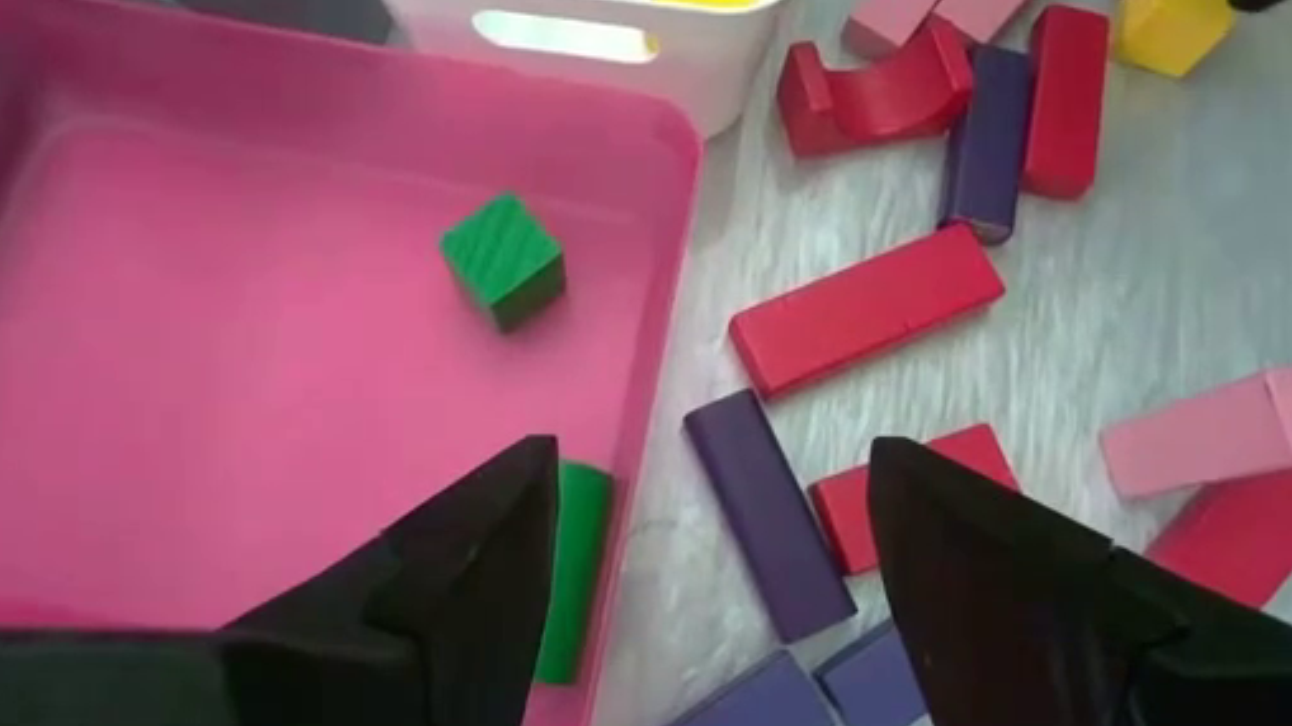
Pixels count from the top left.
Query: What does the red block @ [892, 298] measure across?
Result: roughly 3.0 cm
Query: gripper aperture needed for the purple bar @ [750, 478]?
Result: roughly 2.4 cm
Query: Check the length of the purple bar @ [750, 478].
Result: roughly 7.4 cm
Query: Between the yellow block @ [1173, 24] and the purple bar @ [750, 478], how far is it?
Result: roughly 23.5 cm
